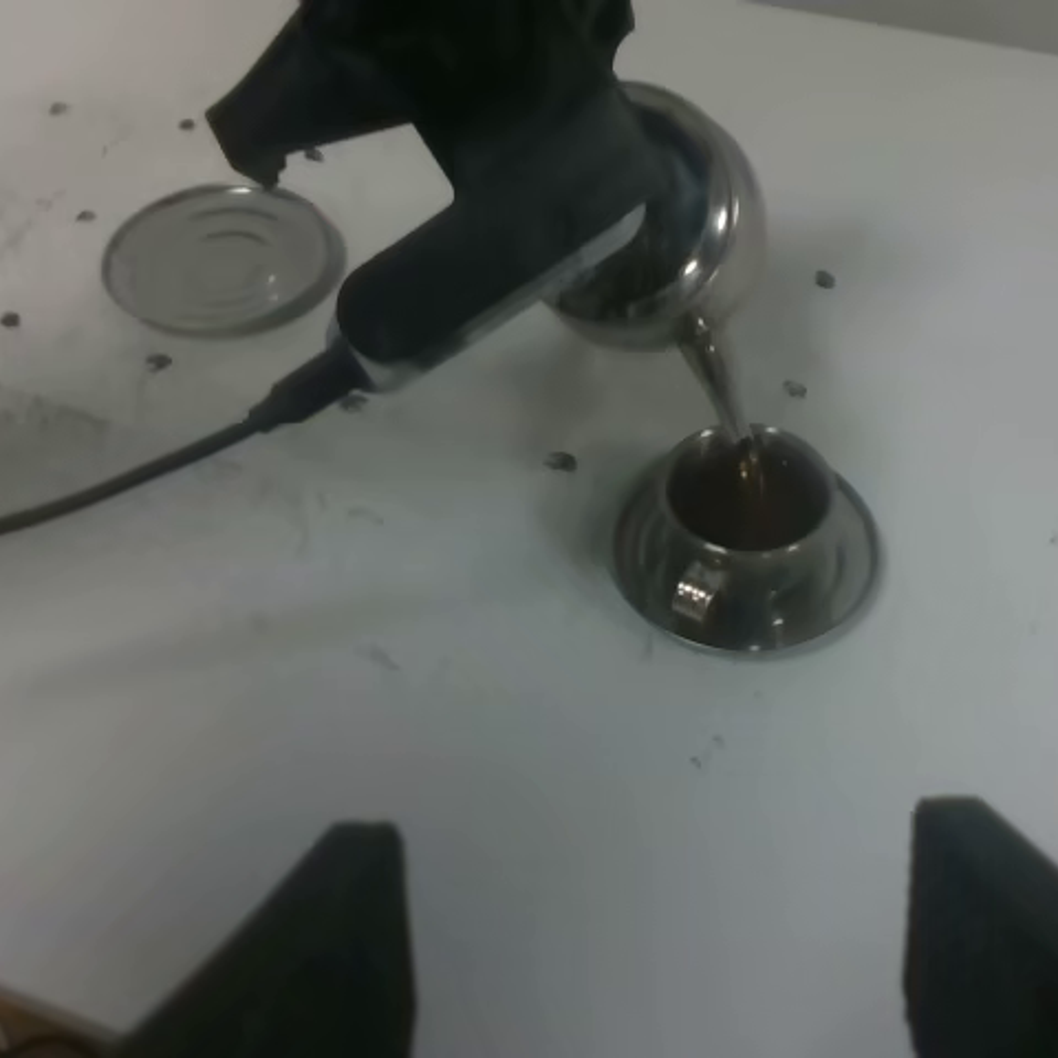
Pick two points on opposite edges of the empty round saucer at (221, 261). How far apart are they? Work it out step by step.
Actual size ~ 10.2 cm
Opposite edges: (102, 261), (344, 261)
Size in pixels = 344 - 102 = 242 px
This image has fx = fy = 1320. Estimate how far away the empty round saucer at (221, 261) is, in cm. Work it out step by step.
Distance from the camera = focal length * actual size / size in pixels = 1320 * 10.2 / 242 = 55.6 cm
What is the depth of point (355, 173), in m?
0.62
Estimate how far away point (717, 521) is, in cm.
43.4
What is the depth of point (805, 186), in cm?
61.1
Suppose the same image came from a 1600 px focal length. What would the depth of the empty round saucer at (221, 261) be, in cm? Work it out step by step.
Distance from the camera = focal length * actual size / size in pixels = 1600 * 10.2 / 242 = 67.4 cm
